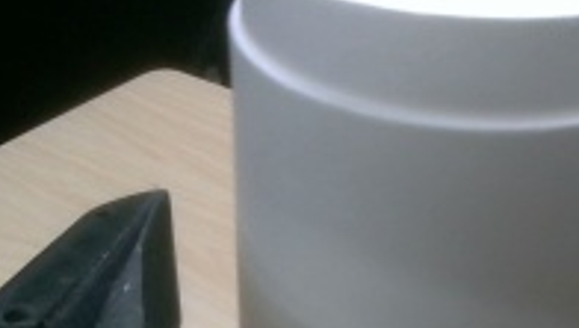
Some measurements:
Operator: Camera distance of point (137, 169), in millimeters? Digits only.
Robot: 503
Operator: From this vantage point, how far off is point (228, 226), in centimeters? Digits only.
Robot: 43.8
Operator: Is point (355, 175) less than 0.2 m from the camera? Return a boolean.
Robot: True
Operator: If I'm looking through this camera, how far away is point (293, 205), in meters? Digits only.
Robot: 0.086
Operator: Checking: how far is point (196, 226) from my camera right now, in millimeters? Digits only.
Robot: 441
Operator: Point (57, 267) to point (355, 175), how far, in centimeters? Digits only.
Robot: 3.7
